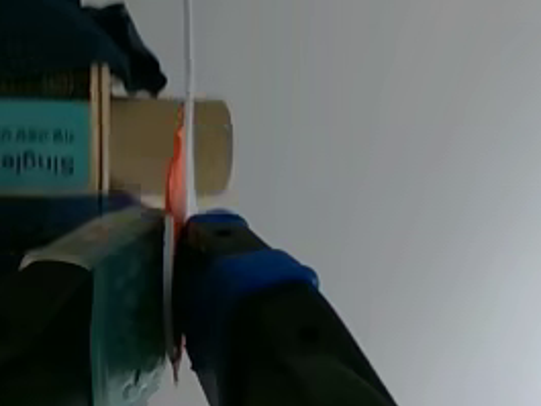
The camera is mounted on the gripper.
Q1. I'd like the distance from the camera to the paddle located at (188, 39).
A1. 1064 millimeters.

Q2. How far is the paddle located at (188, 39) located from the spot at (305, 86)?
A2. 177 millimeters.

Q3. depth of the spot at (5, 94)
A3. 553 millimeters.

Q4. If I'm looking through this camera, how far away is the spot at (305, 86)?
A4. 1125 millimeters.

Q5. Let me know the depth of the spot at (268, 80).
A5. 1116 millimeters.

